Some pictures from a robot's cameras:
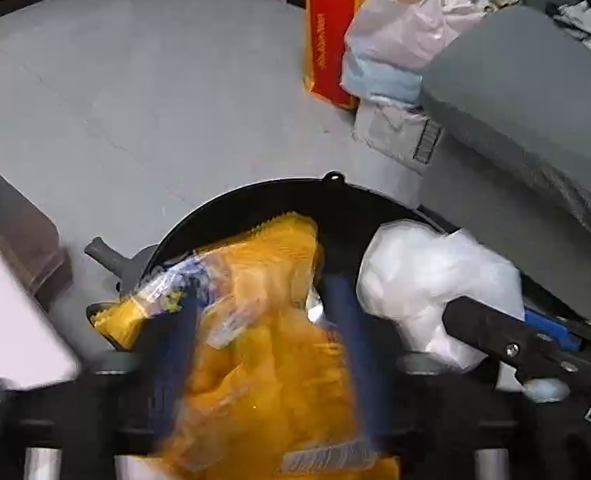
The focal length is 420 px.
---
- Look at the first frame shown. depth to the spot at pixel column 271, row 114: 1089 mm
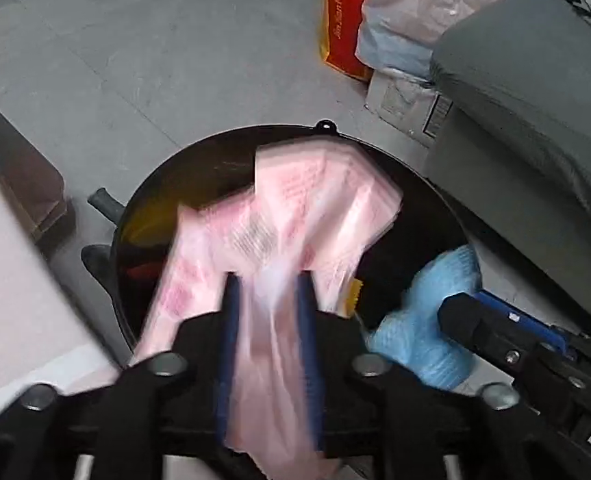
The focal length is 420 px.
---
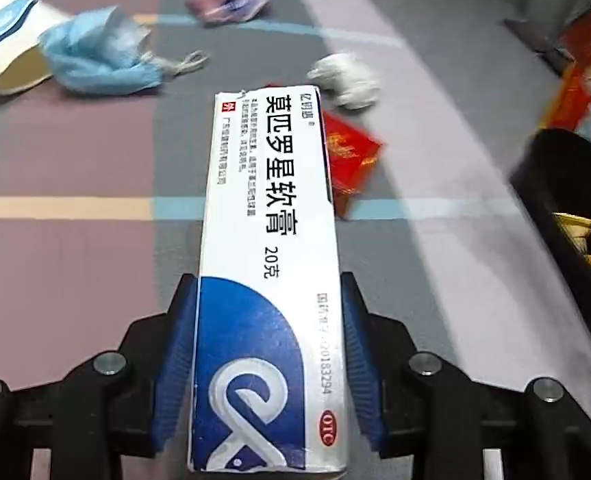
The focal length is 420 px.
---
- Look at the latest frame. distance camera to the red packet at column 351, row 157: 253 mm
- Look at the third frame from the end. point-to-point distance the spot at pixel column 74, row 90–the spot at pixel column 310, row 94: 705 mm
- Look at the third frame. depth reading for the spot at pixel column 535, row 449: 59 mm
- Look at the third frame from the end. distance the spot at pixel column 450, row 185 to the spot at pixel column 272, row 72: 755 mm
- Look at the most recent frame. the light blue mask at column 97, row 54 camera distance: 240 mm
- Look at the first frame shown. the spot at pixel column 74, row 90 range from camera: 1057 mm
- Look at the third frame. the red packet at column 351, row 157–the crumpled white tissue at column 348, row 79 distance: 80 mm
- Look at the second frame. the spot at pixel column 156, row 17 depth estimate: 1181 mm
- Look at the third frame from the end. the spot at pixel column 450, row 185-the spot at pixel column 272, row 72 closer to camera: the spot at pixel column 450, row 185
